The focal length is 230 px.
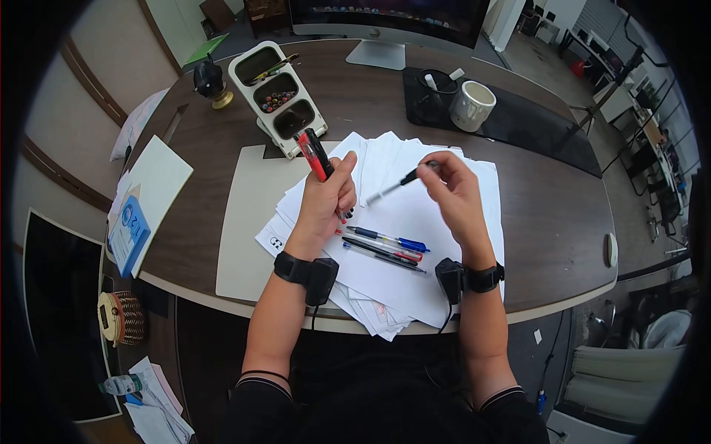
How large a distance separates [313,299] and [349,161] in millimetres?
194

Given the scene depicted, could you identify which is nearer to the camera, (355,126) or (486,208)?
(486,208)

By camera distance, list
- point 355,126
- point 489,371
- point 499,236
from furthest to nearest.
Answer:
point 355,126, point 499,236, point 489,371

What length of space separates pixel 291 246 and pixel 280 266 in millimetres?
33

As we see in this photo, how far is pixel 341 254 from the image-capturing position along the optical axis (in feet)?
1.203

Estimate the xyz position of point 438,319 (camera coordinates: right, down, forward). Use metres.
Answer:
(0.131, 0.158, 0.341)

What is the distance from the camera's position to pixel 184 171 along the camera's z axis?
1.375ft

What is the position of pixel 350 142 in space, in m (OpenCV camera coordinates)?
(-0.020, -0.160, 0.424)

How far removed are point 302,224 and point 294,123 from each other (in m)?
0.257

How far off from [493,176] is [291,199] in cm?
40.1

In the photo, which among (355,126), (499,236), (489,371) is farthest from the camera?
(355,126)

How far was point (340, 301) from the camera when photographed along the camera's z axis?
1.142ft

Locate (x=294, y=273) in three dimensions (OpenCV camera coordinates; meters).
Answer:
(-0.090, 0.066, 0.297)

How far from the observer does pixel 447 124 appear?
46.8 cm

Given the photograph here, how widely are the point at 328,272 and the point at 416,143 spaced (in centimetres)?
30.4

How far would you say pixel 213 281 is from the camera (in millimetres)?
351

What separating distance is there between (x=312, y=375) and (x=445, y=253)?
1.263 feet

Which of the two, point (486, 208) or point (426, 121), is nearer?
point (486, 208)

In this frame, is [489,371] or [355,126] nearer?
[489,371]

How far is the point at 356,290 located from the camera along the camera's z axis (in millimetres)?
348

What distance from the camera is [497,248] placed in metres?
0.375

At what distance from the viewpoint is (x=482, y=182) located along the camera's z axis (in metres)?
0.397

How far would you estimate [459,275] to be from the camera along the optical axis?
28.0cm
